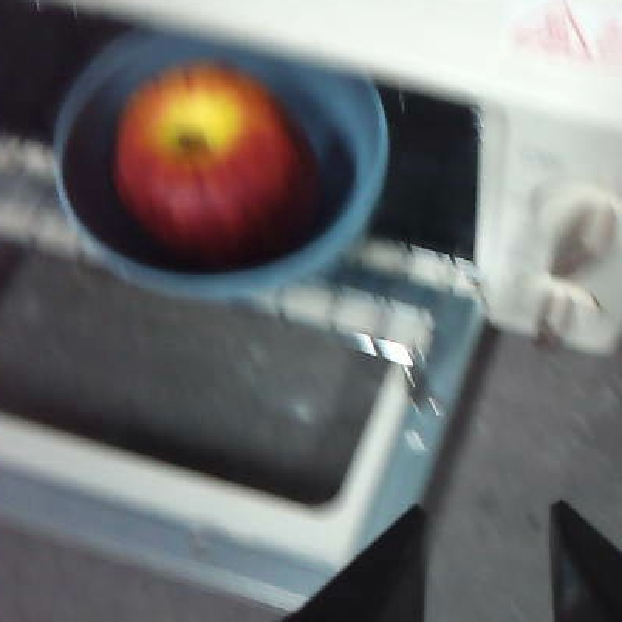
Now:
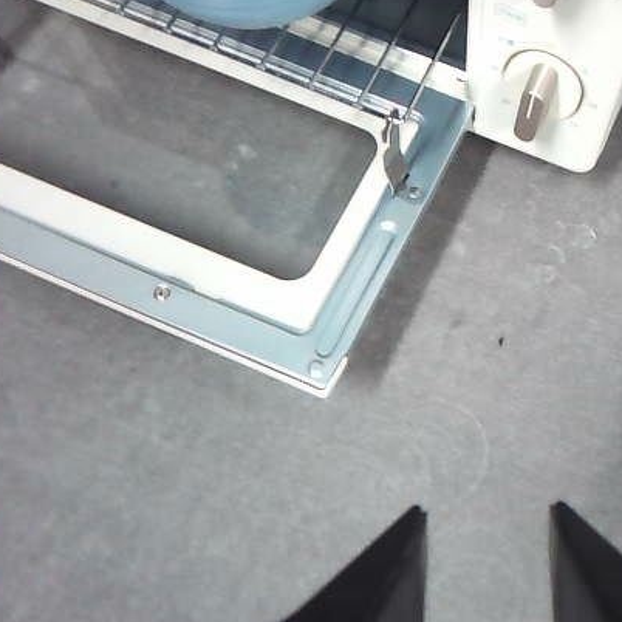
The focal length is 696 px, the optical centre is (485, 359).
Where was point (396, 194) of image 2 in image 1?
[417, 406]
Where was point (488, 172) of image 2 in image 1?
[503, 345]
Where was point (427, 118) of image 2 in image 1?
[442, 324]
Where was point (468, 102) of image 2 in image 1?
[481, 303]
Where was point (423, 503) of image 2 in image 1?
out of view
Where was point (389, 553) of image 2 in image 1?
on the gripper
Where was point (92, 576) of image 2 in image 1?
out of view
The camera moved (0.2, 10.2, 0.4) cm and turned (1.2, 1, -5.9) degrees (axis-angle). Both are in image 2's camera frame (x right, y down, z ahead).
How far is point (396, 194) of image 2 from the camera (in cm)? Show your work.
In image 1: (417, 406)
Lens distortion: small
With the camera's turn undone = (417, 406) rotated by (-1.2, -1, 5.9) degrees = (399, 413)
Shift in y = 413 − 194 = 219 px
Pixels from centre = 413 − 359 = 54 px
Depth = (focal length × move down − pixels from centre × move ahead) / shift = (696 × 10.2 − 54 × 0.4) / 219 = (7099.2 − 21.6) / 219 = 7077.6 / 219 = 32.3 cm
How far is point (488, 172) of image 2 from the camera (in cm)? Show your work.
In image 1: (503, 345)
Lens distortion: small
With the camera's turn undone = (503, 345) rotated by (-1.2, -1, 5.9) degrees = (491, 361)
Shift in y = 361 − 172 = 189 px
Pixels from centre = 361 − 359 = 2 px
Depth = (focal length × move down − pixels from centre × move ahead) / shift = (696 × 10.2 − 2 × 0.4) / 189 = (7099.2 − 0.8) / 189 = 7098.4 / 189 = 37.6 cm
